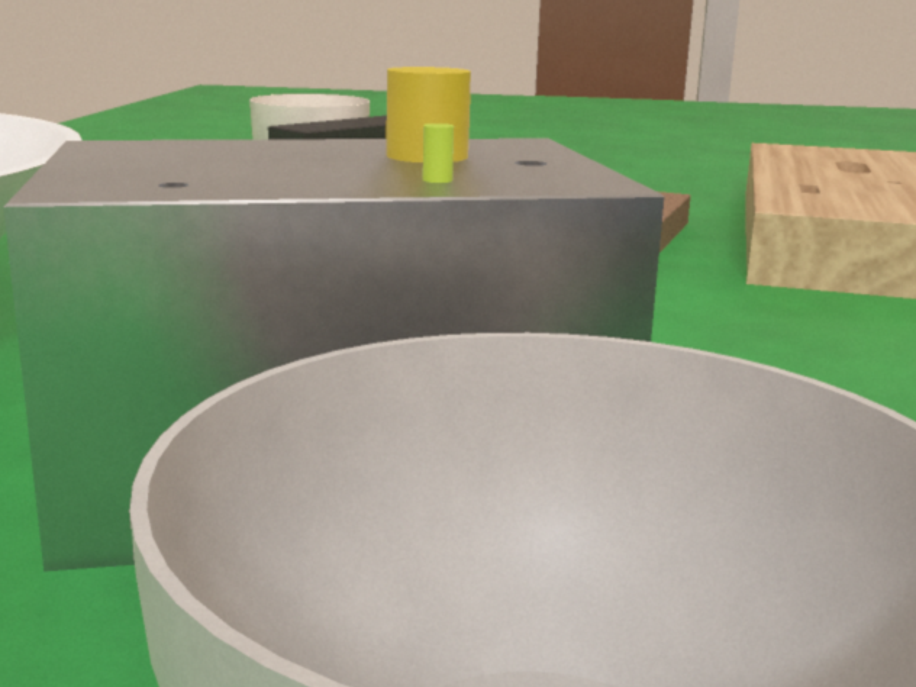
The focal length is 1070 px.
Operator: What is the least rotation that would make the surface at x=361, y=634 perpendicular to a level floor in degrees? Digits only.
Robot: 40
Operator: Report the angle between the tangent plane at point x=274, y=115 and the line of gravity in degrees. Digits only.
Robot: 2
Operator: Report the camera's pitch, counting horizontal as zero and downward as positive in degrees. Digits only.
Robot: 19
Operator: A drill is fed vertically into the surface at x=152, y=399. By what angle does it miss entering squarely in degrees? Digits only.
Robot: 90
